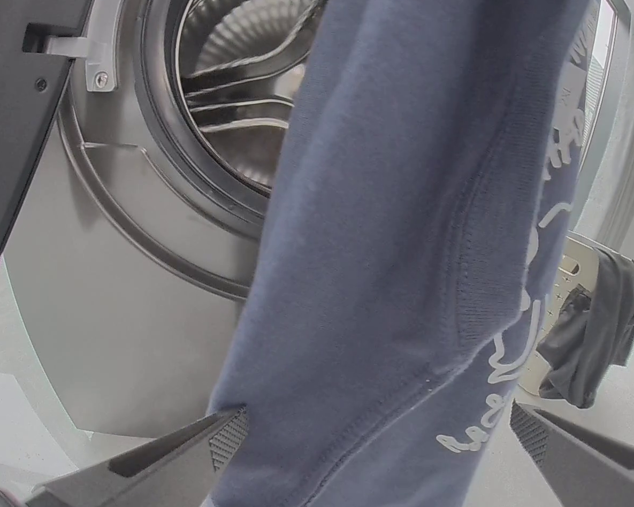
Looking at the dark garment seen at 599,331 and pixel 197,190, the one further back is the dark garment seen at 599,331.
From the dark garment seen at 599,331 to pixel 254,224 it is 55.5cm.
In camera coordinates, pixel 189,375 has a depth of 26.9cm.
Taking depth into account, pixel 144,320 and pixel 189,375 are 7.7cm apart.
